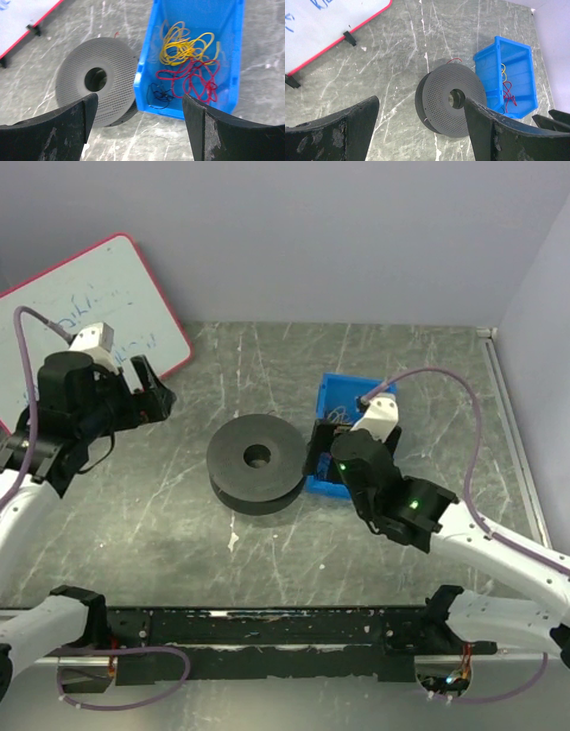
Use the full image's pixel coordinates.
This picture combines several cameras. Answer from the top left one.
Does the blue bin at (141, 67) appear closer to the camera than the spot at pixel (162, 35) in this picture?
Yes

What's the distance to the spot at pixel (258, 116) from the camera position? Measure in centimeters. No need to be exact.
Seen from the camera, the spot at pixel (258, 116) lies at a depth of 28cm.

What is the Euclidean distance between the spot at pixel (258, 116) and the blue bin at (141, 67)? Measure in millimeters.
The actual distance between the spot at pixel (258, 116) and the blue bin at (141, 67) is close to 247mm.

